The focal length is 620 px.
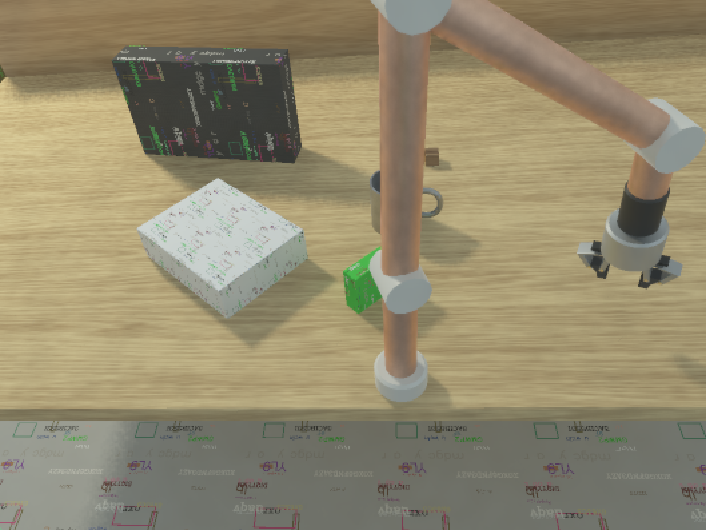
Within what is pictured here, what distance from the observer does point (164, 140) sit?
1.20 m

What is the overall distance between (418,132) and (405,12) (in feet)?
0.36

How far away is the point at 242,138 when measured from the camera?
3.807 feet

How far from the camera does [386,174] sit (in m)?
0.57

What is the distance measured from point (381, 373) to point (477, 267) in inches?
10.39

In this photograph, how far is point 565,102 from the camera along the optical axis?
55.7cm

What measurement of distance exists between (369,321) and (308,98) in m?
0.64

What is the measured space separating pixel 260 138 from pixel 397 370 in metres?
0.58

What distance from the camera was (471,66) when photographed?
4.577 feet

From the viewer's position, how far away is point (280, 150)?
1.16 m

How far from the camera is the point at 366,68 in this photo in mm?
1421

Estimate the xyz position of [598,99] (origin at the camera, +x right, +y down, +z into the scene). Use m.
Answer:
(0.215, -0.145, 0.557)

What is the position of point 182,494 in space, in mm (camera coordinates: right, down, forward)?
(-462, 621, 1649)

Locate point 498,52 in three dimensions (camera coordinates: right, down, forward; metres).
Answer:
(0.115, -0.168, 0.500)

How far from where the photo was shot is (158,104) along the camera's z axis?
3.753 ft

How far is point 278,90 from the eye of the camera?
42.20 inches
